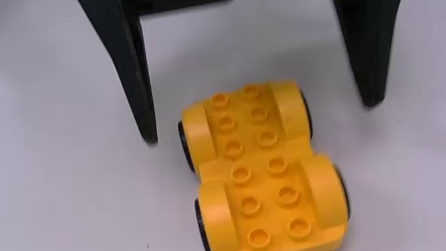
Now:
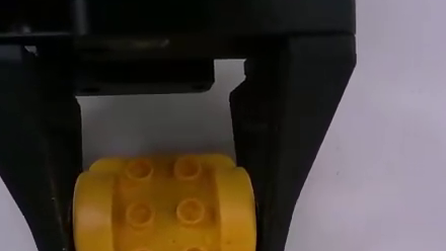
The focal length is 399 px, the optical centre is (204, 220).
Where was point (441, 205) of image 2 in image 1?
out of view
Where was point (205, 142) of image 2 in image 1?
hidden
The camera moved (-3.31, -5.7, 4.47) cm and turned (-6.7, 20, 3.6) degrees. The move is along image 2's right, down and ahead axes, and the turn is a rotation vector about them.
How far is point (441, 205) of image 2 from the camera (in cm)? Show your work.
In image 1: out of view, so can't triangulate
Depth ≈ 16.5 cm
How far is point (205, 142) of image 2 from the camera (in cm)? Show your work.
In image 1: hidden, so can't triangulate
Depth ≈ 16.8 cm
